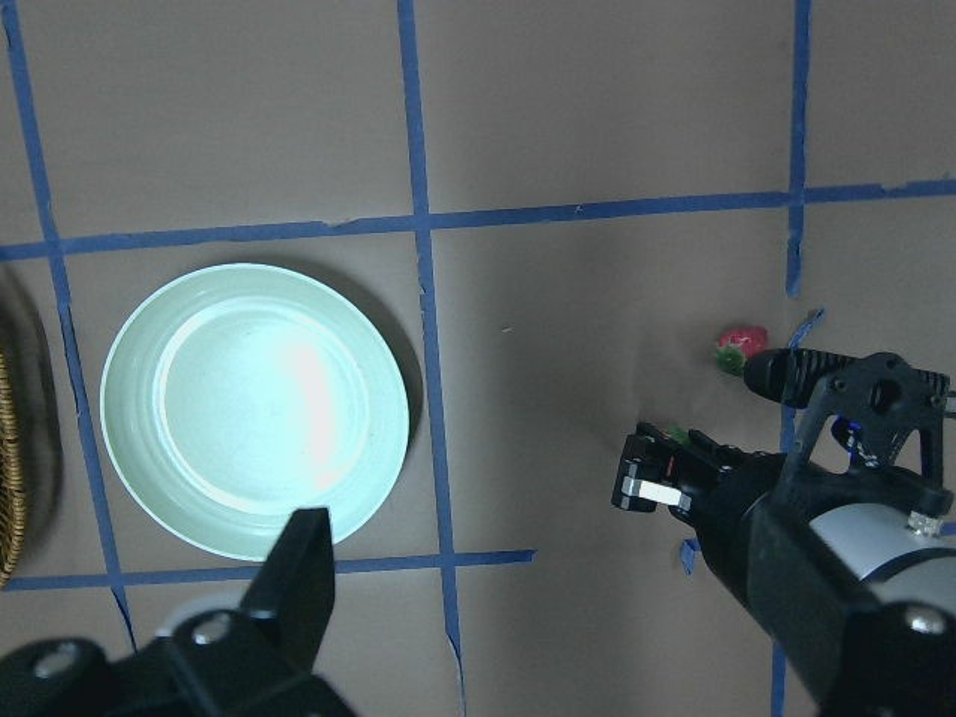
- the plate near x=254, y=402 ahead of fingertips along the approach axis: 0.299 m
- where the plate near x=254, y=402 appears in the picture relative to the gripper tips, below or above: above
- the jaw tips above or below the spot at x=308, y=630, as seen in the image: above
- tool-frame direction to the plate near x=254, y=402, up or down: down
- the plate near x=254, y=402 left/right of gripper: left
